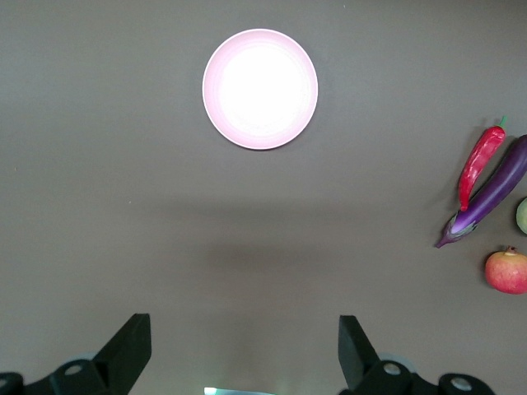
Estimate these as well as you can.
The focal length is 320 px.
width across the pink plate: 197 millimetres
